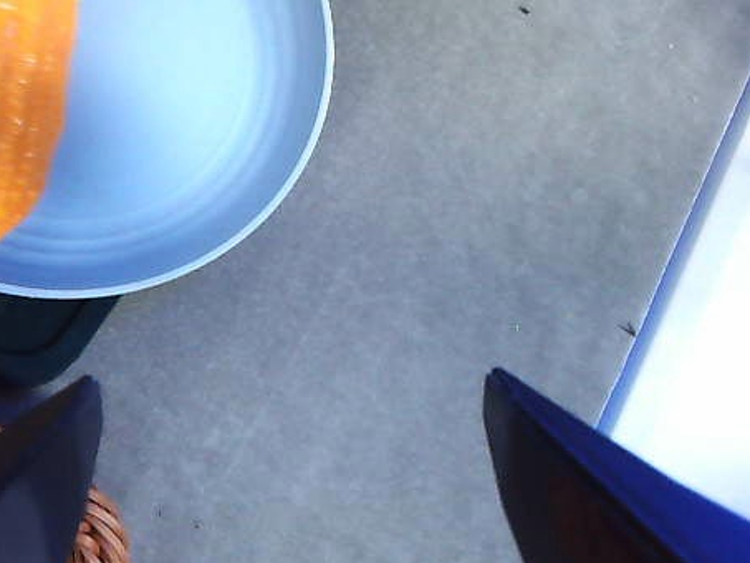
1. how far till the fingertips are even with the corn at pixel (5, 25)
Around 16.9 centimeters to go.
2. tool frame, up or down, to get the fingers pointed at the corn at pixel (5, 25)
It's up.
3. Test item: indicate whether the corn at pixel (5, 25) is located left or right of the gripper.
Pretty sure it's left.
